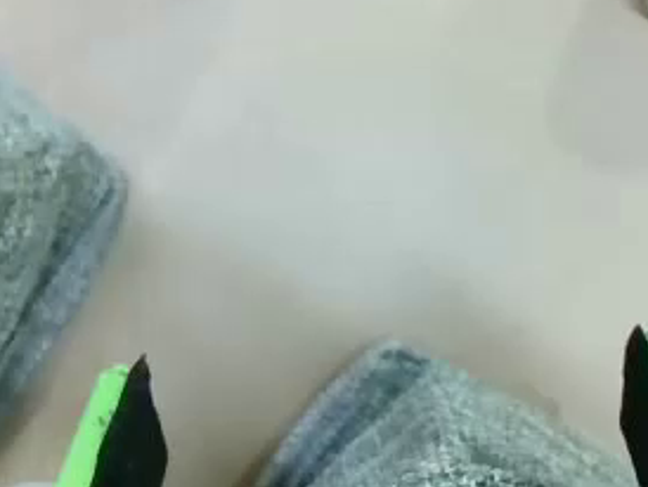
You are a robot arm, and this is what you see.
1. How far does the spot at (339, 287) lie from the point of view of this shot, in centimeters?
Judging by eye, the spot at (339, 287) is 25.4 cm from the camera.
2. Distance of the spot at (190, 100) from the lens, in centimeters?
The distance from the camera to the spot at (190, 100) is 25.0 cm.
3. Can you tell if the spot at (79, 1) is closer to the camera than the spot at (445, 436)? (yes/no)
no
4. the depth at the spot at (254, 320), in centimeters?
The camera is separated from the spot at (254, 320) by 25.2 cm.
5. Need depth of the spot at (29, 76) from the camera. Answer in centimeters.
The estimated depth of the spot at (29, 76) from the camera is 24.6 cm.
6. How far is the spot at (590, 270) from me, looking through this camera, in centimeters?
The range from the camera to the spot at (590, 270) is 26.0 cm.
